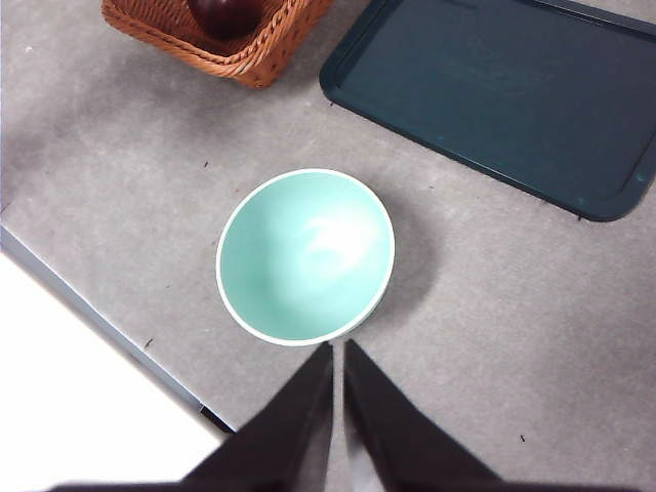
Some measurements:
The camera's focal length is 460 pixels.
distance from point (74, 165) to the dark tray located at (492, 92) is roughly 384 millimetres
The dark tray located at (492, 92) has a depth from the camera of 364 millimetres.
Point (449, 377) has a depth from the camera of 303 millimetres.
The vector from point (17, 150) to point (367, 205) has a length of 388 millimetres.
